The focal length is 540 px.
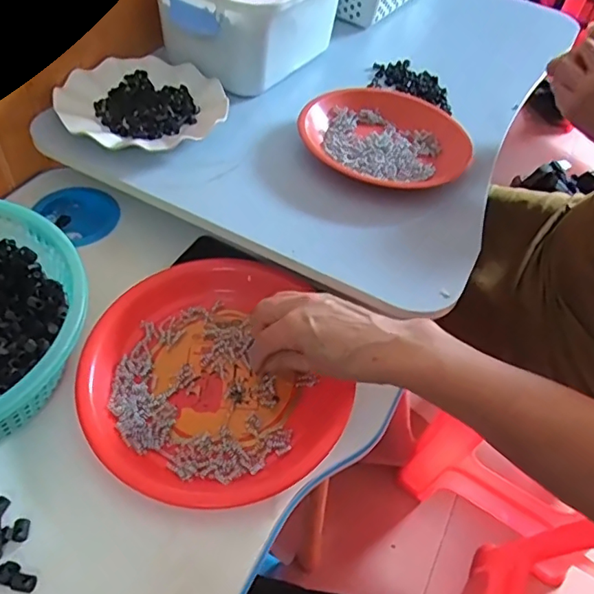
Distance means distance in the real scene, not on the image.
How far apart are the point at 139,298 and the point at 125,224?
0.126 metres

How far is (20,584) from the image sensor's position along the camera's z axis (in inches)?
14.50

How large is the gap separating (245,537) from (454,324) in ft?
1.474

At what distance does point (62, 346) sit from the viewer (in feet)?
1.337

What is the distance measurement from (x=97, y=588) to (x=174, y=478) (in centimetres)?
8.7

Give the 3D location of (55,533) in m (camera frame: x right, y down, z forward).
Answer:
(-0.177, 0.173, 0.394)

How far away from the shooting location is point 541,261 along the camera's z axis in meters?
0.727

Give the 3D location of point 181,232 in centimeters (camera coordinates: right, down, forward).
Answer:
(-12.8, -7.2, 59.5)

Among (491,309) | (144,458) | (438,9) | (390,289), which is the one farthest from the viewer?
(438,9)

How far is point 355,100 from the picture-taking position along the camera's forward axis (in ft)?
2.249

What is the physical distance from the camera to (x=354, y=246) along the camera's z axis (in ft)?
1.687

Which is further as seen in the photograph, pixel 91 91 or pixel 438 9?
pixel 438 9

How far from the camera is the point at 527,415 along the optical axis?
367mm

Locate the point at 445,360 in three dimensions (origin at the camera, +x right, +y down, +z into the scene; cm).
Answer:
(10.6, 4.5, 38.4)

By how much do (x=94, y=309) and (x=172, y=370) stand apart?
0.404 feet

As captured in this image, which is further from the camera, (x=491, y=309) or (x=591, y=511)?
(x=491, y=309)

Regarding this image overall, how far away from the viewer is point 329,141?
634 millimetres

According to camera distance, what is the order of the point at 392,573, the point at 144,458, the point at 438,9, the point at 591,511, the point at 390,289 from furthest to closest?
the point at 438,9, the point at 392,573, the point at 390,289, the point at 144,458, the point at 591,511

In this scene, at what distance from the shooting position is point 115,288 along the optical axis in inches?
21.84

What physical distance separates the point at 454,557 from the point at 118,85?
0.987m

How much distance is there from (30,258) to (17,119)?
0.688 feet

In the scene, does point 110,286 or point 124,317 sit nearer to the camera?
point 124,317

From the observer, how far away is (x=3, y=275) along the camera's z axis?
0.493m
